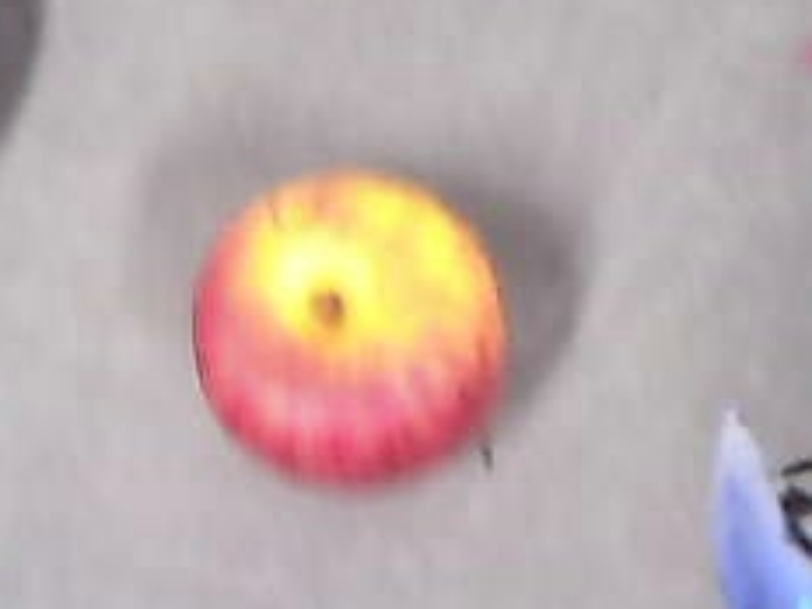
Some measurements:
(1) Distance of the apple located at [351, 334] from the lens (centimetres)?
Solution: 33.9 cm
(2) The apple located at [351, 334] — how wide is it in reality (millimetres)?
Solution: 69 mm
